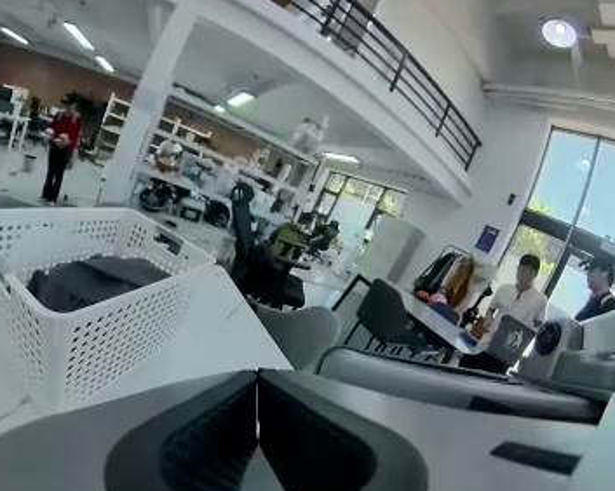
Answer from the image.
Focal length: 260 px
> Identify whichever of the spot at (413, 51) and the spot at (457, 302) lies farther from the camera.
spot at (457, 302)
> Identify whichever of the spot at (30, 322) and the spot at (371, 103) lies farther from the camera.
spot at (371, 103)
> Identify whichever of the spot at (373, 265) and the spot at (298, 6) lies farther from the camera.
spot at (373, 265)
> At what distance from the camera does the spot at (399, 25) appear, in metres? Leave out the unit.
3.32
> Now find how far the spot at (298, 6) is from the spot at (373, 265). [metres] Leave out the unit.
4.78
